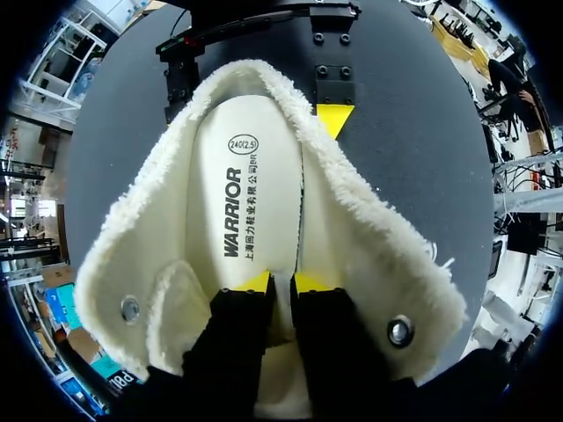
Query: If you measured from the camera, would the shoe seen at <369, 229> or the insole seen at <242, 176> be closer?
Result: shoe
Query: Quick one: how much further out is the spot at pixel <425, 165> than the spot at pixel <326, 245> in inches? Just the number.
Result: 0.9
Query: Could you work out the distance between the shoe seen at <369, 229> and the spot at pixel <425, 165> in inches? Just the number.
Result: 4.1
Query: depth from camera for the spot at pixel <207, 83>
(in inches) Just the number.
Result: 3.0
Query: Can you tell how far the spot at pixel <171, 151> is from the camera in inches? Just the number.
Result: 2.8
Query: Compare the spot at pixel <179, 204> with the spot at pixel <364, 127>: which one is closer to the camera?
Result: spot at pixel <179, 204>
Query: Depth to the spot at pixel <333, 256>, please. (in inches) Just the number.
Result: 3.1
Query: How far is the spot at pixel <207, 83> away from the insole seen at <242, 176> in inches? Just the number.
Result: 2.2
